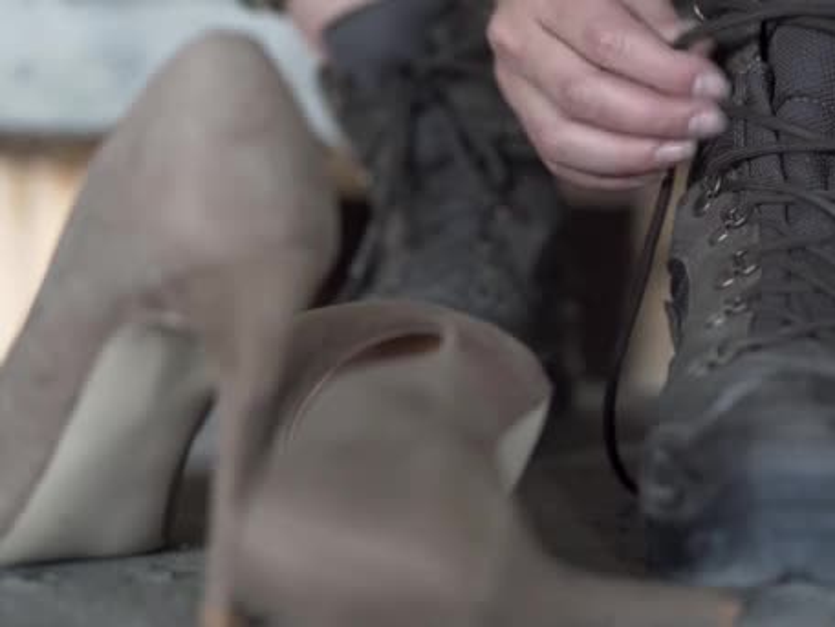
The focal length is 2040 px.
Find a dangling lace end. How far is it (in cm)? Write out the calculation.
Pixel: (632, 316)
Endpoints: (618, 477), (669, 173)
Apparent size = √((669 − 618)² + (477 − 173)²) = 308 px
Actual size ≈ 11.0 cm
Distance from the camera = focal length × actual size / apparent size = 2040 × 11.0 / 308 = 72.9 cm
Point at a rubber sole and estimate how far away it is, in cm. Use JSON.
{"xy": [823, 516], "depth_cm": 58.9}
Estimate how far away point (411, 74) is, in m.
0.923
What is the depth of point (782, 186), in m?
0.678
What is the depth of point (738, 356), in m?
0.640
